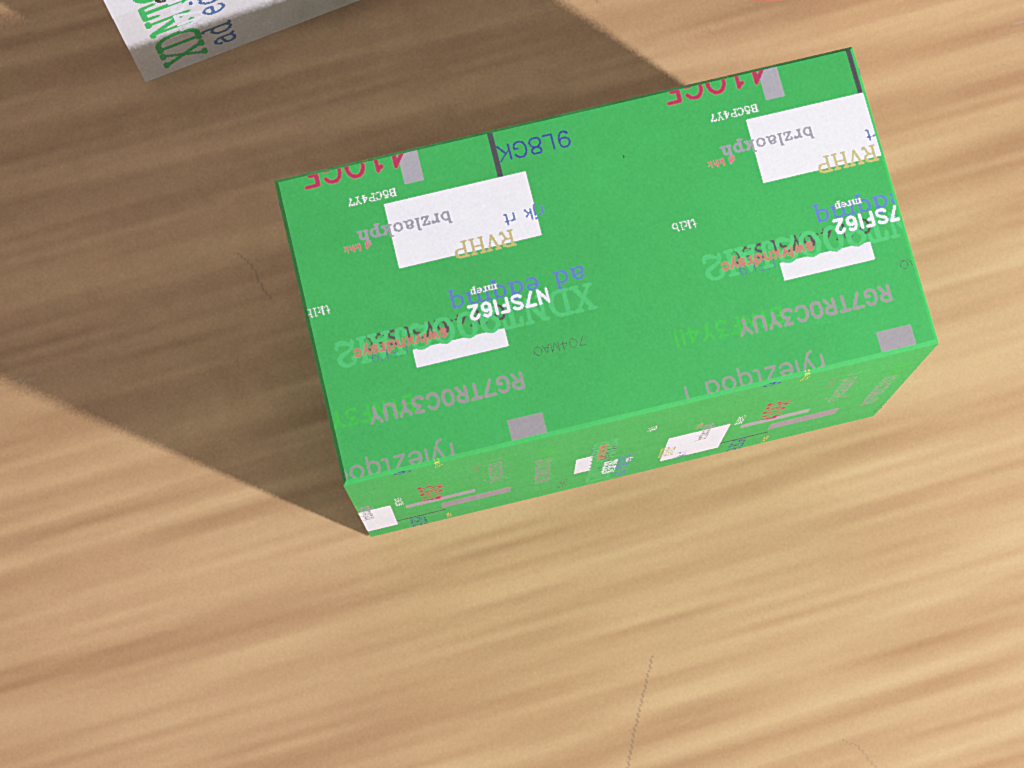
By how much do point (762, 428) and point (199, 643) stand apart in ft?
0.445

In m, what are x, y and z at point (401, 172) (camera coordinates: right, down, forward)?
(-0.022, -0.042, 0.411)

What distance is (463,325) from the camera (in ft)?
1.329

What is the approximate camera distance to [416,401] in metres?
0.402

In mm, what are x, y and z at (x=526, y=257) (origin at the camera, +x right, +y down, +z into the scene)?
(3, -25, 408)

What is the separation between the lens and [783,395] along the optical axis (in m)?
0.421

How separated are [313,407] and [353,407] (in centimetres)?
8.0

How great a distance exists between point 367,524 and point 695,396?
0.090 metres

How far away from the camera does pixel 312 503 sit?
0.476m

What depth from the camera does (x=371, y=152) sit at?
1.618ft

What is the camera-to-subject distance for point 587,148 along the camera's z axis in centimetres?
41.2

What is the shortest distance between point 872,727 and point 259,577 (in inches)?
5.60

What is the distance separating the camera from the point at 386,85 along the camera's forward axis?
497 millimetres

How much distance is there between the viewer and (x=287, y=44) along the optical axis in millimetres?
499

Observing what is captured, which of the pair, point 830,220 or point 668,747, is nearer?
point 830,220

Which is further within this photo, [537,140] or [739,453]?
[739,453]

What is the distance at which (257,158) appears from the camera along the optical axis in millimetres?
493

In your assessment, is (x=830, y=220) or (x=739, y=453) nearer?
(x=830, y=220)

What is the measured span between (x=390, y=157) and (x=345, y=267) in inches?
0.95

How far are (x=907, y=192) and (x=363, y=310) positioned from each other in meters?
0.152

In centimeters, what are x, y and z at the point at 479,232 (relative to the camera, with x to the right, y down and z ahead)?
(-0.6, -3.0, 40.9)
